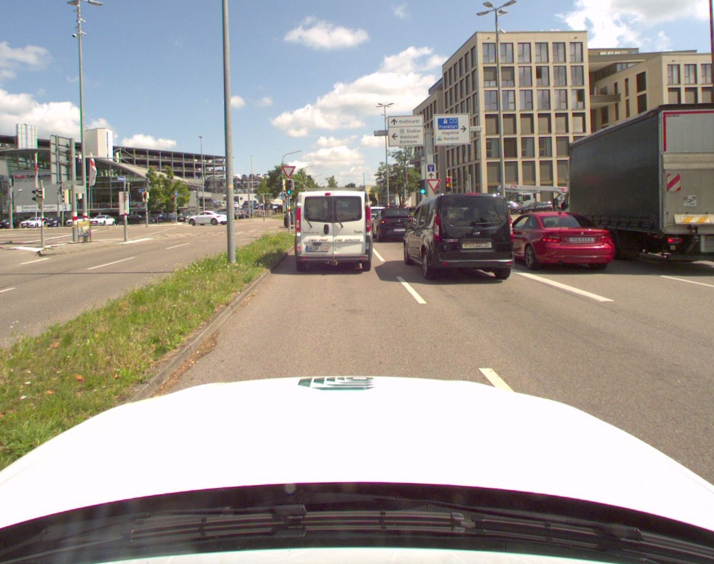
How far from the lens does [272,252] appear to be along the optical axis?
45.6 feet

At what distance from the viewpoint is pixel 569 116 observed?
6779 cm

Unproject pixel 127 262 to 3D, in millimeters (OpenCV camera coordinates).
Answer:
(-7211, -592, 14194)

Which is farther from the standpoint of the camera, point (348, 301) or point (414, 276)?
point (414, 276)

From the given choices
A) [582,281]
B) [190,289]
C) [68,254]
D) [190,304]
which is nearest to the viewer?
[190,304]

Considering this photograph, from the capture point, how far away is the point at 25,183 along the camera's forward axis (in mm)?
66758

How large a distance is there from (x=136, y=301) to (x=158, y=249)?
1292 centimetres

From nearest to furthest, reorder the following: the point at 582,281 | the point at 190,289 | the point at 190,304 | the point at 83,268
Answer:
the point at 190,304, the point at 190,289, the point at 582,281, the point at 83,268

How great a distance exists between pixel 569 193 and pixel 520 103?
57493 mm

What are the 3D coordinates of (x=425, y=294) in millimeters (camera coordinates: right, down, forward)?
(1161, 181, 8306)

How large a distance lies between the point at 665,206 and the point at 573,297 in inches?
177

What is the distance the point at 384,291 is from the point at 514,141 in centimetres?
6648

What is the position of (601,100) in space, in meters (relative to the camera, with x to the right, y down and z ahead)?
(41.92, -30.79, 77.89)

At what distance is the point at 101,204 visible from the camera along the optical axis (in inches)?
2668

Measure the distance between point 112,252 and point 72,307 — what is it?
1180 centimetres

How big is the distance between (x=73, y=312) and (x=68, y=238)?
99.5 feet

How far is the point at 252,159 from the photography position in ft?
205

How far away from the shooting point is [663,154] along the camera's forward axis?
10.4 metres

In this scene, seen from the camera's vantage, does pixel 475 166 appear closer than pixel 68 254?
No

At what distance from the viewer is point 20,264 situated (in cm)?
1495

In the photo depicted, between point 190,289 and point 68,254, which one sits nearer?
point 190,289

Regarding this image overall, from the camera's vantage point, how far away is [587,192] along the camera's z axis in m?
15.0

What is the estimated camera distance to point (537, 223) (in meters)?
11.6
